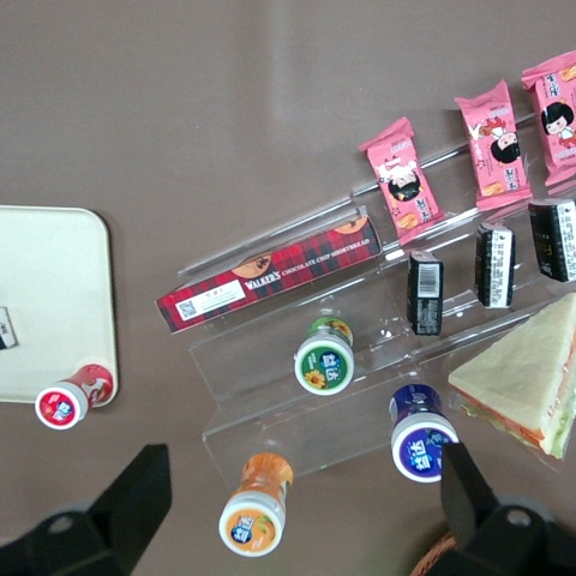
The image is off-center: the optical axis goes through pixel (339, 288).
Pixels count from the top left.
Output the position of the sandwich minus the position of the fingertips, along camera axes x right, y down, z forward, in cm.

(16.0, 2.0, 21.2)

